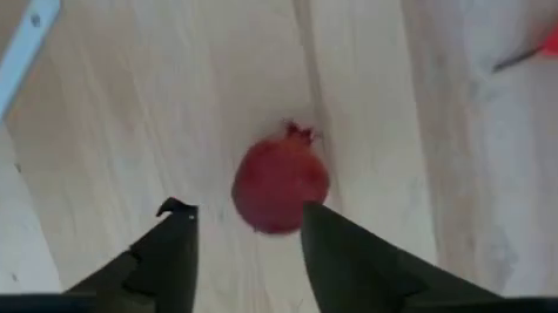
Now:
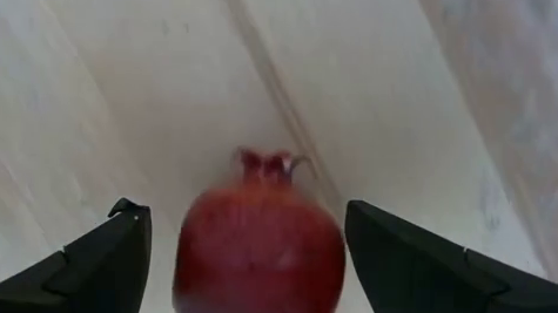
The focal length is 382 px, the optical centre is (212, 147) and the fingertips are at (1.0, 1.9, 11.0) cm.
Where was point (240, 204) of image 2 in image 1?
[281, 149]
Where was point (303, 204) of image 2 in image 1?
[314, 158]
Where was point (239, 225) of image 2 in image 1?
[278, 160]
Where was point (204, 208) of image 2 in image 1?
[263, 145]
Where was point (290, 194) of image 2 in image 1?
[310, 150]
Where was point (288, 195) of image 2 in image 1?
[308, 151]
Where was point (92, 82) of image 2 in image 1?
[209, 61]
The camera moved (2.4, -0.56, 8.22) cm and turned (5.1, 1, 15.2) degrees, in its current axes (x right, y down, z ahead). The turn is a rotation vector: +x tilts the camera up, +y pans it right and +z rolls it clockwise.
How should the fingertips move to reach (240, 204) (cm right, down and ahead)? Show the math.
Match in image 1: (281, 149)
Lens distortion: small
Corrected for the turn = (281, 149) rotated by (-5.1, -1, -15.2) degrees = (277, 165)
Disparity in y = 165 - 204 = -39 px
Pixels from centre = 165 - 147 = 18 px
Depth = (focal length · move down - pixels from centre · move ahead) / disparity = (382 · (-0.56) - 18 · 8.22) / (-39) = (-213.92 - 147.96) / (-39) = -361.88 / (-39) = 9.3 cm
Right of the camera = (x - centre x) · depth / focal length = (240 - 212) · 9.3 / 382 = 0.7 cm
Down from the camera = (y - centre y) · depth / focal length = (204 - 147) · 9.3 / 382 = 1.4 cm
From the fingertips = (right, down, depth) - fingertips = (0.7, 1.4, 9.3) - (1.0, 1.9, 11.0) = (-0.3, -0.5, -1.7) cm
Between the fingers? maybe
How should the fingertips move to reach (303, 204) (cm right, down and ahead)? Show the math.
Match in image 1: (314, 158)
Lens distortion: small
Corrected for the turn = (314, 158) rotated by (-5.1, -1, -15.2) degrees = (311, 165)
Disparity in y = 165 - 204 = -39 px
Pixels from centre = 165 - 147 = 18 px
Depth = (focal length · move down - pixels from centre · move ahead) / disparity = (382 · (-0.56) - 18 · 8.22) / (-39) = (-213.92 - 147.96) / (-39) = -361.88 / (-39) = 9.3 cm
Right of the camera = (x - centre x) · depth / focal length = (303 - 212) · 9.3 / 382 = 2.2 cm
Down from the camera = (y - centre y) · depth / focal length = (204 - 147) · 9.3 / 382 = 1.4 cm
From the fingertips = (right, down, depth) - fingertips = (2.2, 1.4, 9.3) - (1.0, 1.9, 11.0) = (1.2, -0.5, -1.7) cm
Between the fingers? maybe
